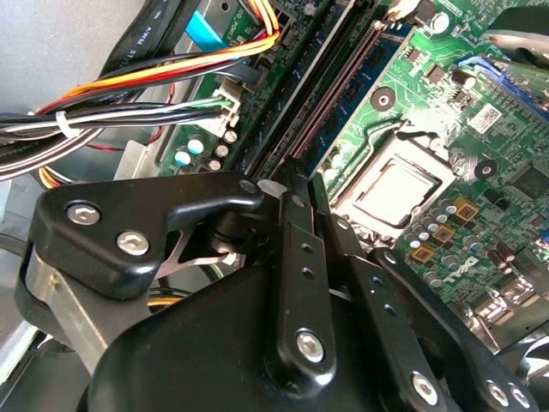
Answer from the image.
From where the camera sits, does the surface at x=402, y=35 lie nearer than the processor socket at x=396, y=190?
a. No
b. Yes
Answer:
b. Yes
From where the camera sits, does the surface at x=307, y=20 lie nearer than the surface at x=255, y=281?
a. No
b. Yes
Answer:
a. No
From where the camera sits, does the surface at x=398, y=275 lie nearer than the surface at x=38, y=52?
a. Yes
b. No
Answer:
a. Yes
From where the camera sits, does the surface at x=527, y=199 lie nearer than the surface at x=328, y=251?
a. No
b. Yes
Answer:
a. No
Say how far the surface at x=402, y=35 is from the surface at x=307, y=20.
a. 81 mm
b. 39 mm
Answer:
b. 39 mm
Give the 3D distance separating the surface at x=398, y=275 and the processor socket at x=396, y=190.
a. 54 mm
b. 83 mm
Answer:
b. 83 mm
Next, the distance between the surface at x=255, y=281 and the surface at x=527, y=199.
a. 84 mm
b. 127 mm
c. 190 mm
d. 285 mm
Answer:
c. 190 mm
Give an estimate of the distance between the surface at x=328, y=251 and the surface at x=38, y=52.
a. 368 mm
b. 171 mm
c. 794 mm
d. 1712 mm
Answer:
b. 171 mm
